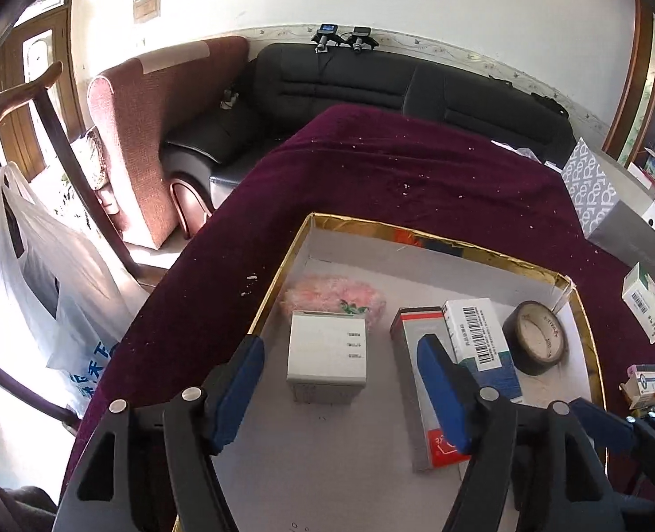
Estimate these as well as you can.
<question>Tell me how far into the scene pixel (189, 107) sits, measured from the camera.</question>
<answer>approximately 0.947 meters</answer>
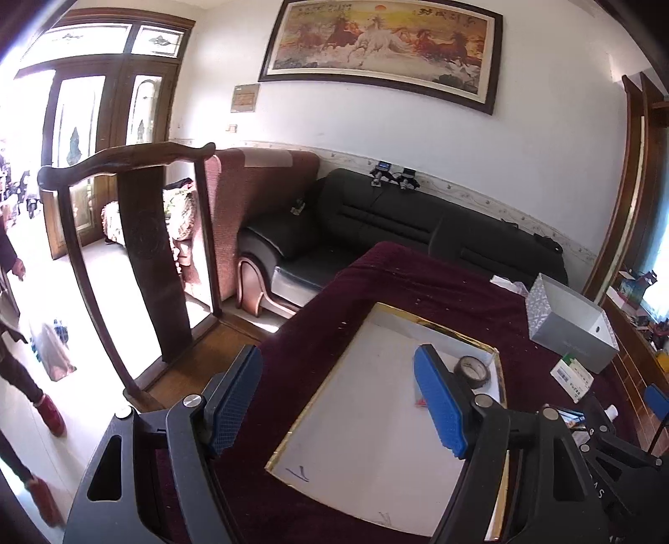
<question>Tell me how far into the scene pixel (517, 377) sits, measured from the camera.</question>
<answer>approximately 0.352 meters</answer>
